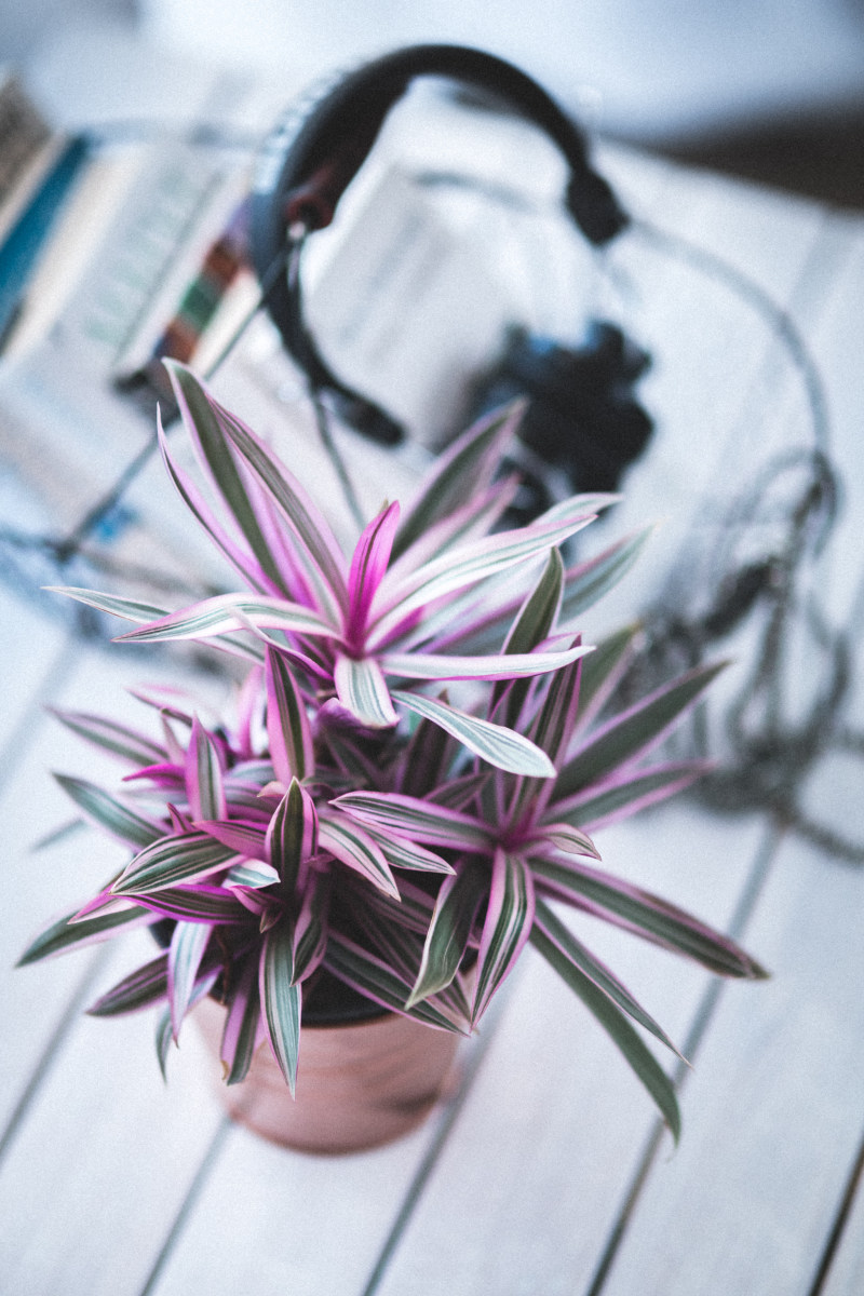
Input: For this image, determine the depth of the black electronic device at [337, 158].
Output: 52.6 centimeters
Input: Which is at less depth: the terracotta pot at [341, 1082] or the pink variegated leaf at [270, 473]?
Output: The pink variegated leaf
Input: Am I right that point [135, 827] is closer to the camera than point [192, 213], or not? Yes or no?
Output: Yes
Input: Depth of the green and white striped leaf at [616, 1031] from the viewer?
Output: 47.0 centimeters
Input: Point [464, 378] and point [604, 217]: which is further from the camera?
Output: Point [464, 378]
